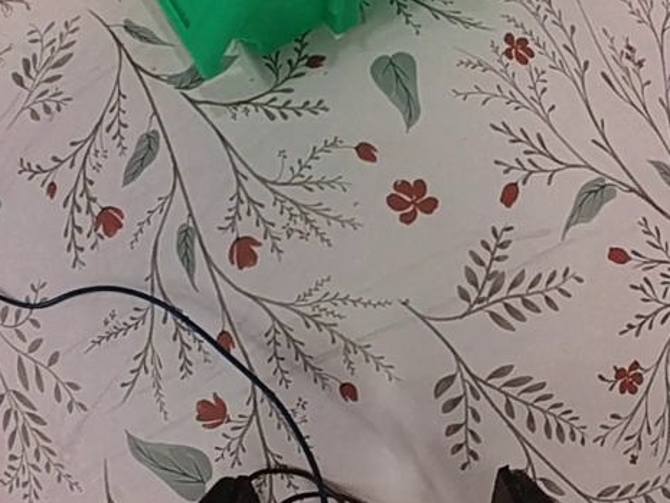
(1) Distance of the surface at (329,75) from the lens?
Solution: 17.7 cm.
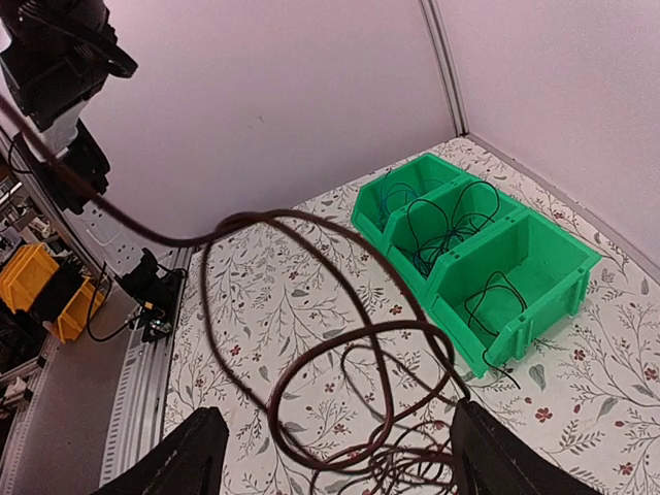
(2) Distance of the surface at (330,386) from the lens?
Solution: 40.7 cm.
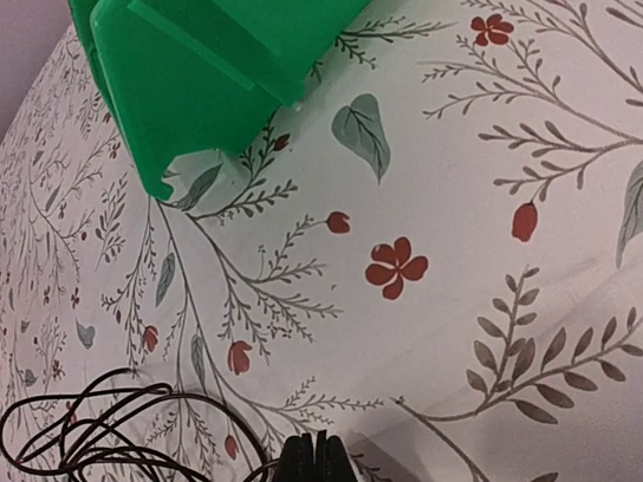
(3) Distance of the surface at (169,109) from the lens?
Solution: 11.3 cm.
